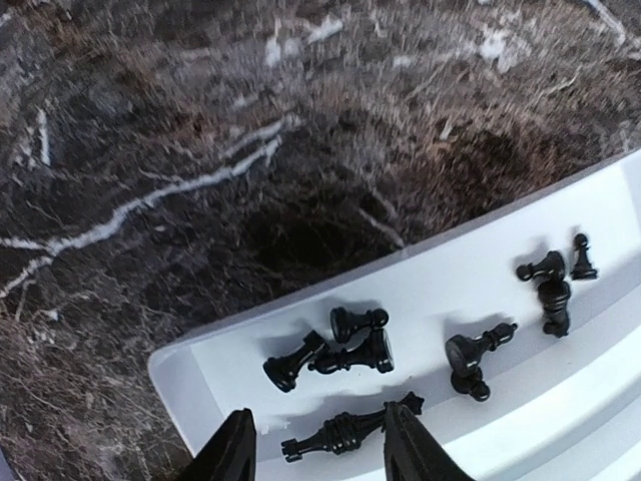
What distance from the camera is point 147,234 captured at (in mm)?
156

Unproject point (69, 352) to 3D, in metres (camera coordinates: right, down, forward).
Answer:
(-0.143, 0.065, 0.160)

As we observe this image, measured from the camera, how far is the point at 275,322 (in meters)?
0.150

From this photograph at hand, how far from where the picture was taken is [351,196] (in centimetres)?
15.0

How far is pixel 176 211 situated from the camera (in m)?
0.155

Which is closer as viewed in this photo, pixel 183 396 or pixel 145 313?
pixel 183 396

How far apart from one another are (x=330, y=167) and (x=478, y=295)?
89 mm

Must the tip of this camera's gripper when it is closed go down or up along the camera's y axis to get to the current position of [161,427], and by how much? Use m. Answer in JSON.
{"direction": "down", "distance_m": 0.048}

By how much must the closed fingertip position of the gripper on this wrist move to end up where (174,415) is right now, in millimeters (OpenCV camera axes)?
(-57, 15, 25)

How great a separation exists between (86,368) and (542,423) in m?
0.260

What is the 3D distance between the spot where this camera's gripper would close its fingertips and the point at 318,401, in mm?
60

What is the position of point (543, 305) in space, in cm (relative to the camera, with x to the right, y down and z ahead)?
(11.1, 3.1, 13.8)

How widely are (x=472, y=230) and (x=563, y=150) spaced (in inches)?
2.90

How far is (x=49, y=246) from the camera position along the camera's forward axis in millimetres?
160

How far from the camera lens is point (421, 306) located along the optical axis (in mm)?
146

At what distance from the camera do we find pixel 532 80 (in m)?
0.144

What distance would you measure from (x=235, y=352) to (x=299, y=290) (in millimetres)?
42

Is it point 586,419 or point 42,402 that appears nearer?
point 586,419

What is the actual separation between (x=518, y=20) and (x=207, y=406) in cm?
26.2

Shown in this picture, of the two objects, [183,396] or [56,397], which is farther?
[56,397]

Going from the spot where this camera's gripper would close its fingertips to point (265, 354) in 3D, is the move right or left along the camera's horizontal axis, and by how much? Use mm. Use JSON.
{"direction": "left", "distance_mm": 23}

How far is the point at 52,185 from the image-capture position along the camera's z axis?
0.160 meters

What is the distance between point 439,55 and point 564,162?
0.086 meters

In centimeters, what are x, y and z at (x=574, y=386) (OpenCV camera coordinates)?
(14.7, 8.1, 14.1)

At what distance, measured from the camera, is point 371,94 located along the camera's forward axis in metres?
0.149
